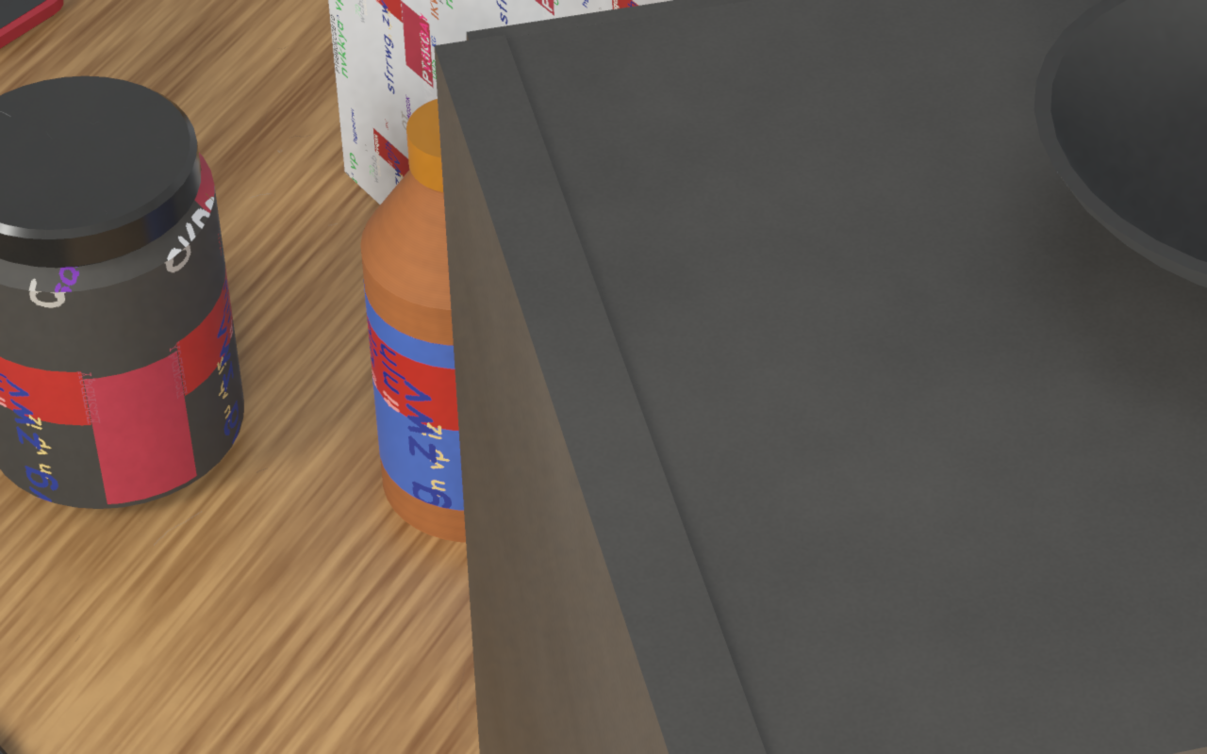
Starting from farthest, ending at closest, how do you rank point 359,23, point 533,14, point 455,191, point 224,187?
point 224,187 > point 359,23 > point 533,14 > point 455,191

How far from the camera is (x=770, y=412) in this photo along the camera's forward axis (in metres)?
0.479

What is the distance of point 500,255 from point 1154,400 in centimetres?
12.1

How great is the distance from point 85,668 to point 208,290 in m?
0.123

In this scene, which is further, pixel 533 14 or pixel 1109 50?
pixel 533 14

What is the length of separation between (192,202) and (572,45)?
0.325 m

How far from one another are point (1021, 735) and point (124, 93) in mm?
516

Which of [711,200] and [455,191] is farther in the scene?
[455,191]

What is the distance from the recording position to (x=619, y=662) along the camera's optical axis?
0.457 meters

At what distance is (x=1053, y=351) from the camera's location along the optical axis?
489 mm

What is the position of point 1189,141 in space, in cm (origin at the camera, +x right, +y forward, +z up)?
(11.0, 52.4, 4.4)

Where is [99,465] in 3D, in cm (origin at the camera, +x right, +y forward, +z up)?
(-16.0, 88.9, -2.8)

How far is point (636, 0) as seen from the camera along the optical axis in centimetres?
80.5

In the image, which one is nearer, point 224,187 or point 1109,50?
point 1109,50

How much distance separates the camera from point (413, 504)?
35.25 inches

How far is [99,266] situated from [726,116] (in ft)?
1.144

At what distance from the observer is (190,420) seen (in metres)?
0.893

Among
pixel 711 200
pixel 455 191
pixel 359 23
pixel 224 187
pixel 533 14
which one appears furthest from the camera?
pixel 224 187

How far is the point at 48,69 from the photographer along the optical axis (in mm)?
1081

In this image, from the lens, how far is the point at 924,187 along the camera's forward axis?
1.712 ft

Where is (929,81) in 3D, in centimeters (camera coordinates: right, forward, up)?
(6.4, 54.5, 5.8)

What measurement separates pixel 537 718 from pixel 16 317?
0.329 meters

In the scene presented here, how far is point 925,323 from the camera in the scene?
19.47 inches
